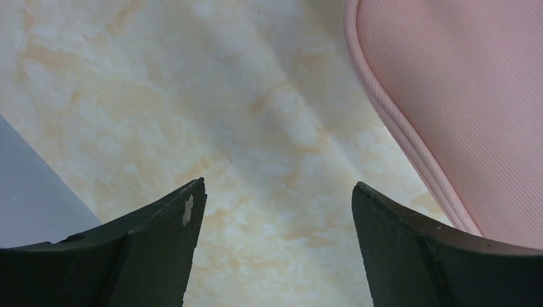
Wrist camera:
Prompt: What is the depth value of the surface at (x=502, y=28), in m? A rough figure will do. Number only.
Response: 0.18

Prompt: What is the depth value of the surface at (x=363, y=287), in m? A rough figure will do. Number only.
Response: 0.28

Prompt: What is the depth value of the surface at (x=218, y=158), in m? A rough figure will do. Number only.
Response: 0.26

